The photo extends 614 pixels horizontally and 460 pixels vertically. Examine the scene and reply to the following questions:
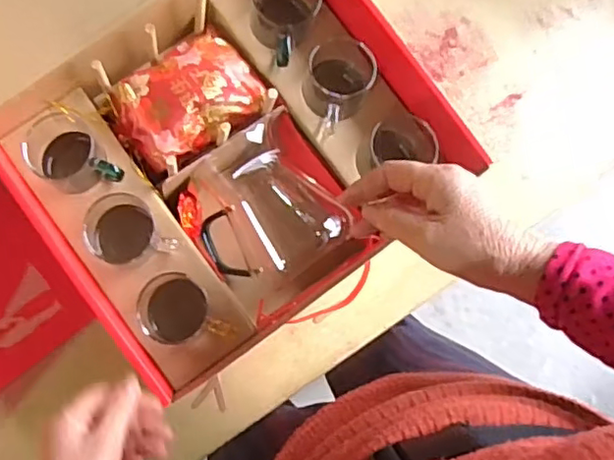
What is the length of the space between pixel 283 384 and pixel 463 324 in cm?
79.1

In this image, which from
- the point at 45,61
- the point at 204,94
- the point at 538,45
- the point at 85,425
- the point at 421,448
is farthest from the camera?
the point at 538,45

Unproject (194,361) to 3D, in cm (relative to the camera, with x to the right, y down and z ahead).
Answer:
(-9.8, 11.4, 51.3)

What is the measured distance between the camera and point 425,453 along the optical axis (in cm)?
32.8

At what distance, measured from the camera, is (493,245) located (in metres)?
0.391

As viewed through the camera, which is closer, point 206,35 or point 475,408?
point 475,408

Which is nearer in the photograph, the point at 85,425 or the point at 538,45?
the point at 85,425

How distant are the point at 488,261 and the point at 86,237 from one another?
30.1cm

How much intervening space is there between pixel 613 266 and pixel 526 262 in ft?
0.150

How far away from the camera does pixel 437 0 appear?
667 millimetres

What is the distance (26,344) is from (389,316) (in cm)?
35.6

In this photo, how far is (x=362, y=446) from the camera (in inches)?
14.01

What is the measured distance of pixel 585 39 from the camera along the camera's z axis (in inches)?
27.18

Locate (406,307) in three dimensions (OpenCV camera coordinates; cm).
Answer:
(9.6, 7.7, 62.2)

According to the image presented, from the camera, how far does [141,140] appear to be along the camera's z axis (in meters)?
0.527

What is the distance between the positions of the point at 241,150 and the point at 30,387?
0.303 m

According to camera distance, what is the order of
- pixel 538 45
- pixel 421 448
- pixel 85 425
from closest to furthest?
pixel 421 448 → pixel 85 425 → pixel 538 45

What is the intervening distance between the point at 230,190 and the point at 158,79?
0.123 meters

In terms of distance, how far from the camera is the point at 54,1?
0.470m

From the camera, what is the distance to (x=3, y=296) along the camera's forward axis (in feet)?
1.785

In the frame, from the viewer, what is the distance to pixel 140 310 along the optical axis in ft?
1.585

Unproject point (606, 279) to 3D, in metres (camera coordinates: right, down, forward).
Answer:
(0.168, 0.029, 0.371)

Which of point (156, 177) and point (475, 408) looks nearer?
point (475, 408)
